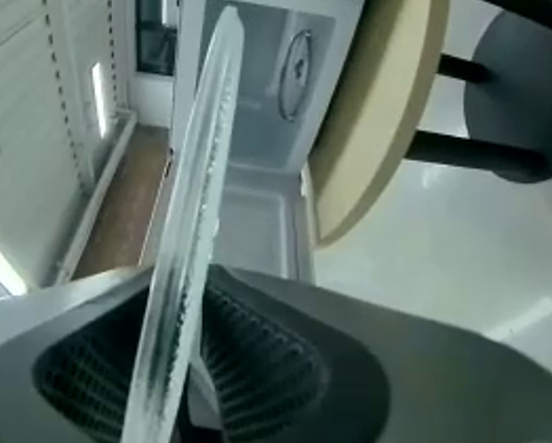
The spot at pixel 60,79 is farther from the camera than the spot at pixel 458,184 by 5.9 feet.
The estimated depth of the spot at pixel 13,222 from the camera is 9.6 feet.
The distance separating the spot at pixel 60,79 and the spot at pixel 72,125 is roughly 2.7 feet.
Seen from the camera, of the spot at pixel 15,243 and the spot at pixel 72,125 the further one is the spot at pixel 72,125.
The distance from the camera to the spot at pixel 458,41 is 4.0 feet.
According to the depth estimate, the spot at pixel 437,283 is 4.6 feet from the camera.
